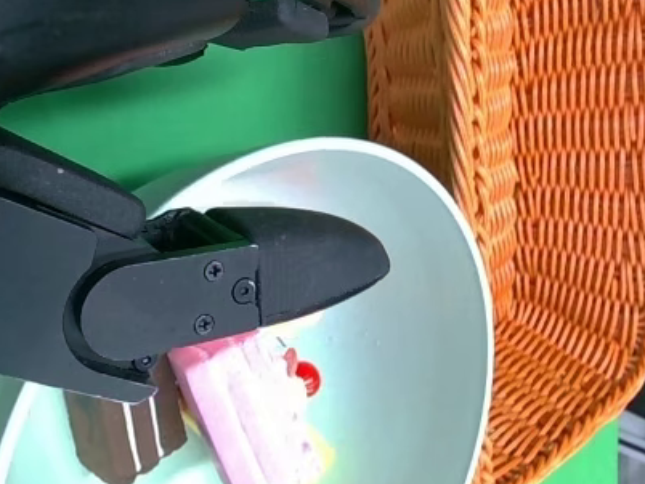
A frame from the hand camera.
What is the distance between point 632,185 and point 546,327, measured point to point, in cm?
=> approximately 10.7 cm
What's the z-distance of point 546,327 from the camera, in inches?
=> approximately 16.9 in
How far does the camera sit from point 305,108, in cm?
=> approximately 30.3 cm
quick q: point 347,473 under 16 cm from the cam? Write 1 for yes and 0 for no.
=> 0
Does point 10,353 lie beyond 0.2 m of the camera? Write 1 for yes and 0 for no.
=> 0
